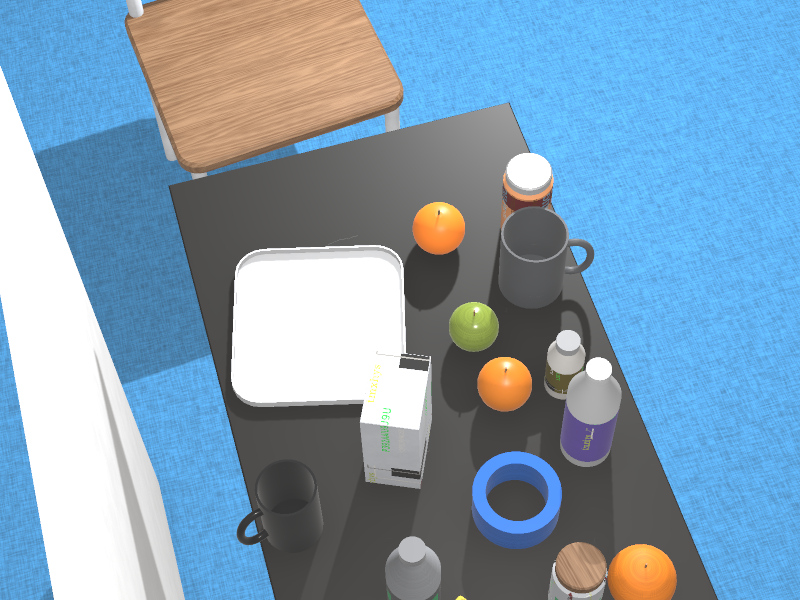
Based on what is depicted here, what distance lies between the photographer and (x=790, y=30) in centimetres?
346.2

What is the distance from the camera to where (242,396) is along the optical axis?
194.2 cm

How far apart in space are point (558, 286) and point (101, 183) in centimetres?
156.0

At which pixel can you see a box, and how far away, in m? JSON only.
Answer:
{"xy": [396, 418], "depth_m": 1.750}

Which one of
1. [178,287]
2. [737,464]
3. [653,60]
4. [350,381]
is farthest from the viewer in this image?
[653,60]

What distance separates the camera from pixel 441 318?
6.595 feet

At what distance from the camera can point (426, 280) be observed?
6.699 ft

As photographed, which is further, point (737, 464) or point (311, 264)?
point (737, 464)

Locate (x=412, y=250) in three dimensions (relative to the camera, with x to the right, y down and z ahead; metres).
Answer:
(0.017, -0.068, 2.068)

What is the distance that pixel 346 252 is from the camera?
2065 millimetres

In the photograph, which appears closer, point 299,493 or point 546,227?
point 299,493

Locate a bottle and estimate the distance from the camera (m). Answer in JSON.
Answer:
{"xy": [563, 363], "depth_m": 1.872}

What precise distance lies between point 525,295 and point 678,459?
103.7 cm

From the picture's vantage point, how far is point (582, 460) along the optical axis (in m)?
1.878

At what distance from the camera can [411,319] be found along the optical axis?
201.1cm

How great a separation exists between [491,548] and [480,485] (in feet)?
0.260

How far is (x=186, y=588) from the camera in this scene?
2.793 meters

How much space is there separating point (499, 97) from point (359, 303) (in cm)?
145.9

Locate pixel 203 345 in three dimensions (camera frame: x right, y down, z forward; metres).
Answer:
(-0.398, 0.092, 3.064)
